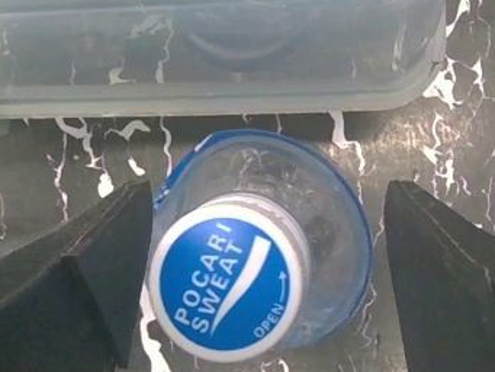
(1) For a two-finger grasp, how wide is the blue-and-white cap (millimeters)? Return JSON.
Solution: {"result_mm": 31}
